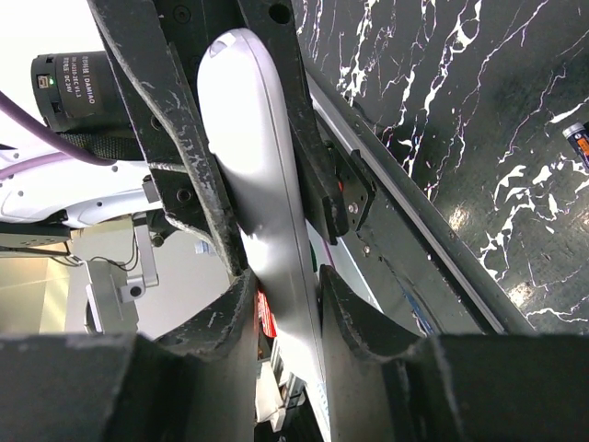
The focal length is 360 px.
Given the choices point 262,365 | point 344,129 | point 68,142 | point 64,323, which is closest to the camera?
point 68,142

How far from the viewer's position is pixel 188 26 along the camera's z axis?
0.134m

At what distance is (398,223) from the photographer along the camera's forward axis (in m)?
0.389

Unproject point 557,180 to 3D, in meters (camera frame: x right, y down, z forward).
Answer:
(0.163, -0.028, 0.225)

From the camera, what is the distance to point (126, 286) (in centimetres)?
78.9

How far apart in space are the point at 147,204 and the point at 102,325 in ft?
0.983

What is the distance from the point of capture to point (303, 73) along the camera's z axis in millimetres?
112

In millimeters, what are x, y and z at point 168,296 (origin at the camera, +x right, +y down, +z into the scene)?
(-866, 476, 2409)

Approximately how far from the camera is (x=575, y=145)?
0.204 m

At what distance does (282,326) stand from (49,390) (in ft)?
0.330

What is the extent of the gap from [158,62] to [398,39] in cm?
30.3

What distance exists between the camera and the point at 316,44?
0.514 meters

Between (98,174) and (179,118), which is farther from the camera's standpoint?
(98,174)

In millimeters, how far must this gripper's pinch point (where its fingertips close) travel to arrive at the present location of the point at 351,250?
353

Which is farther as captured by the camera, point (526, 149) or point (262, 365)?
point (262, 365)

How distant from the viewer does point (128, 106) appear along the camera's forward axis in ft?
0.446

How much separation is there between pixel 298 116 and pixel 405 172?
290 millimetres

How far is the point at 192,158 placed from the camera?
0.095 metres

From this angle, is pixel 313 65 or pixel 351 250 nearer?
pixel 351 250

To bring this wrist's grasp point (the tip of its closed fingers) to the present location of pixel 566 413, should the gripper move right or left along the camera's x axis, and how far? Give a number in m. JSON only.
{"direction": "right", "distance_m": 0.024}

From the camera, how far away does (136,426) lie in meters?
0.036

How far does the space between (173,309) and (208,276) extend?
31.7 cm

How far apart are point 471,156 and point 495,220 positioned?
0.054 metres

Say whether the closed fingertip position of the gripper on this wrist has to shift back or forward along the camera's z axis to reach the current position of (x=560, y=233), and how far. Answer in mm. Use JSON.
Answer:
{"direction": "forward", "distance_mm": 79}

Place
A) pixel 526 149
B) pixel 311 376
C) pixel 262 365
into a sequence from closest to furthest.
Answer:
pixel 311 376, pixel 526 149, pixel 262 365

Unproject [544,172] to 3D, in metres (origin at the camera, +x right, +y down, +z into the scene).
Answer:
(0.160, -0.034, 0.232)

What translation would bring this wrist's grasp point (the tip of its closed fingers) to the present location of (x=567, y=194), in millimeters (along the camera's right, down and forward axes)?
(168, -38, 71)
